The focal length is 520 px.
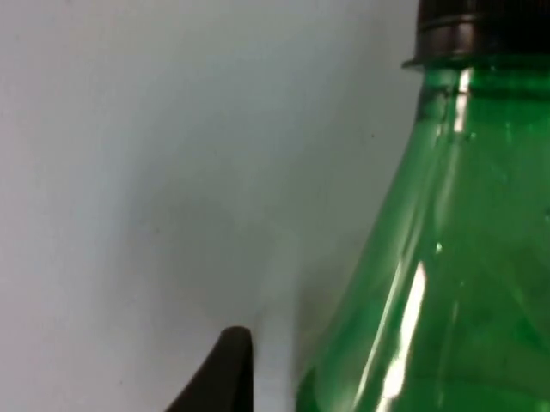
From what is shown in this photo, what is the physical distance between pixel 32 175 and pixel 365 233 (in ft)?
0.263

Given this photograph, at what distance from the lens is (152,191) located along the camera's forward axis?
12.5cm

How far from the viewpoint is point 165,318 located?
13.1 centimetres

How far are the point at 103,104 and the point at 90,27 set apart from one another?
0.017 metres

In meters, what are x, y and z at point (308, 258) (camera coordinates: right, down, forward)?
(0.008, 0.009, 0.127)

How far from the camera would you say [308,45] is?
11.8 centimetres

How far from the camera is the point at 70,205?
126 mm

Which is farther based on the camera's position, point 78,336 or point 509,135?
point 78,336

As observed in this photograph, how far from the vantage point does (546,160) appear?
0.105m

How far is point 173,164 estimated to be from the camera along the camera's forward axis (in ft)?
0.405

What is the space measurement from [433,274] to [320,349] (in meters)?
0.035

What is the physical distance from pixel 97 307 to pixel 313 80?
76mm

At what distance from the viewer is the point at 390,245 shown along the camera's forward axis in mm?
119

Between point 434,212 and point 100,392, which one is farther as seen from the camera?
point 100,392

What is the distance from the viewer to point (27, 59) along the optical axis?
120mm

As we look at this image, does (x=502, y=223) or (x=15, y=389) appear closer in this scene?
(x=502, y=223)

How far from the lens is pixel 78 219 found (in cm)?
12.7

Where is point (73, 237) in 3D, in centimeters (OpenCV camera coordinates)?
(-4.8, 0.4, 12.8)

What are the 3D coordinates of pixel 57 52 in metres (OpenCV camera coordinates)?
(-0.049, -0.038, 0.120)

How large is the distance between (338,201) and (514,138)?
3.9cm

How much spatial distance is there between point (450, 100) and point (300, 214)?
0.135 ft
